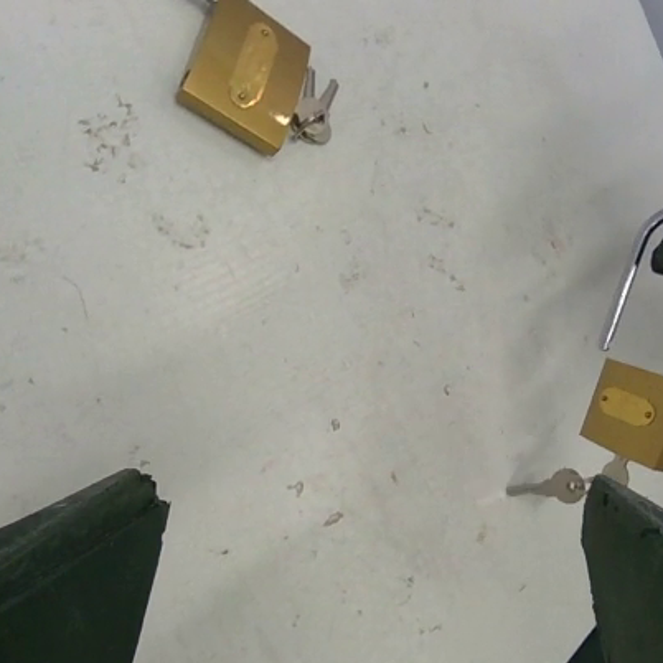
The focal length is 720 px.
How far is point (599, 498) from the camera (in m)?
0.14
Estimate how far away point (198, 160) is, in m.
0.32
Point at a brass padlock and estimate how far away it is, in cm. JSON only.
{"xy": [246, 73], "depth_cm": 32.5}
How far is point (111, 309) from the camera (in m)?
0.29
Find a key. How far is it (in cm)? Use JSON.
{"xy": [566, 487], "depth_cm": 42.0}
